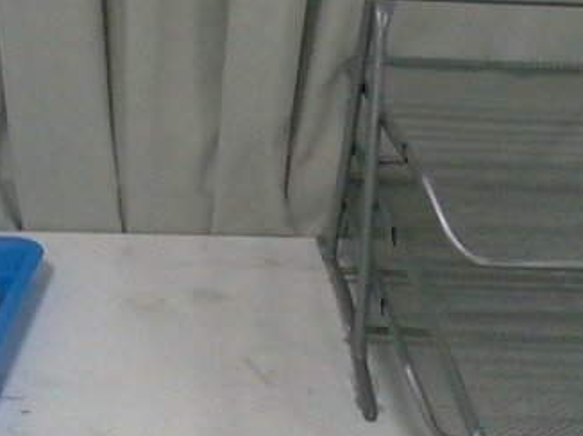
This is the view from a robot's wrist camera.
How far is it from the point at 4,385 over to the point at 29,63 (centimetres)? Return JSON. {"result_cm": 29.7}
Looking at this photo, what's the depth of the point at 220,354 (centimetres)? Return JSON. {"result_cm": 56.2}
How much is the distance from the point at 90,168 to the point at 158,131 (centimetres)? Return JSON. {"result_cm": 7.9}
What's the distance from my viewpoint to the point at 337,274 (centimetres)? Return JSON. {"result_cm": 68.4}
Can you tell if the point at 222,388 is more than 80 centimeters away from the camera? Return JSON. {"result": false}
